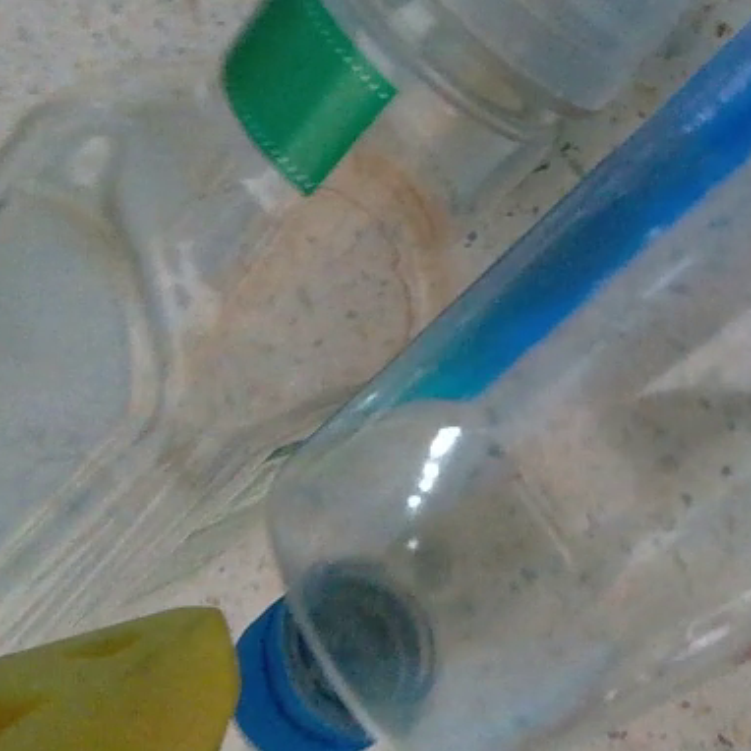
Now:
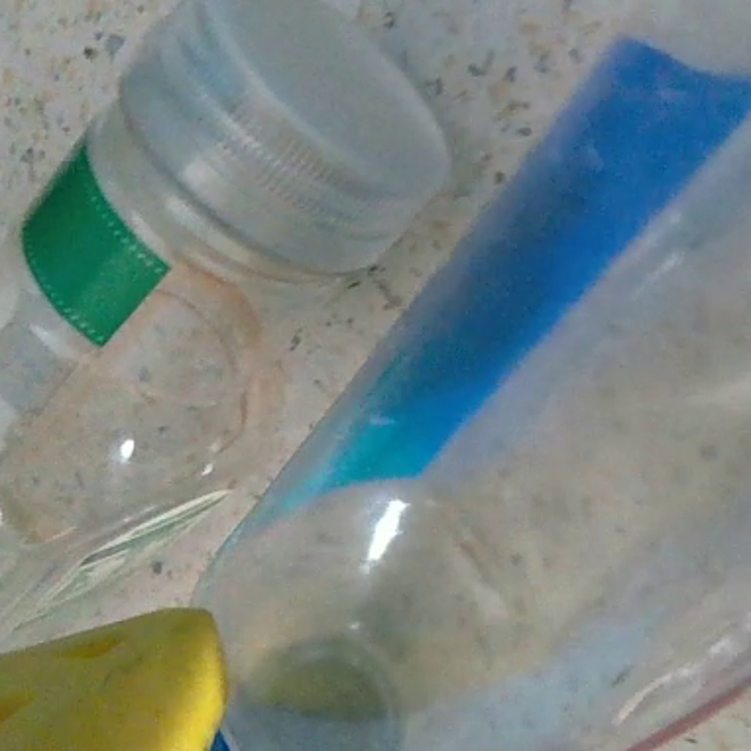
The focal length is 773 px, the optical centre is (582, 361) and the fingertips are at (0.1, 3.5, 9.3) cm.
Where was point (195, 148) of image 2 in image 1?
out of view
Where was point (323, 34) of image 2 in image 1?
out of view
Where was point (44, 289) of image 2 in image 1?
[248, 131]
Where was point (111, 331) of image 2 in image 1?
[322, 174]
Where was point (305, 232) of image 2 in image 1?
[550, 44]
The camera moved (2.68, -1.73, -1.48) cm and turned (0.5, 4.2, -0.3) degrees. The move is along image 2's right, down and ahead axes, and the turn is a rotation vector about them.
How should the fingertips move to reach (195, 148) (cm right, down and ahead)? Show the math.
In image 1: out of view, so can't triangulate
Depth by eye ≈ 9.7 cm
Right of the camera = (x - centre x) × depth / focal length = (195 - 582) × 9.7 / 773 = -4.9 cm
Down from the camera = (y - centre y) × depth / focal length = (148 - 361) × 9.7 / 773 = -2.7 cm
Offset = (right, down, depth) - fingertips = (-4.9, -2.7, 9.7) - (0.1, 3.5, 9.3) = (-5.0, -6.2, 0.4) cm
Would closing now pinch that exact spot? no
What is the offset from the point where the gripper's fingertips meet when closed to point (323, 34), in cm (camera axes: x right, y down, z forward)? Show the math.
In image 1: out of view, so can't triangulate
Depth by eye ≈ 11.2 cm
Right of the camera = (x - centre x) × depth / focal length = (323 - 582) × 11.2 / 773 = -3.8 cm
Down from the camera = (y - centre y) × depth / focal length = (34 - 361) × 11.2 / 773 = -4.7 cm
Offset = (right, down, depth) - fingertips = (-3.8, -4.7, 11.2) - (0.1, 3.5, 9.3) = (-3.9, -8.2, 1.9) cm
Would closing now pinch that exact spot? no
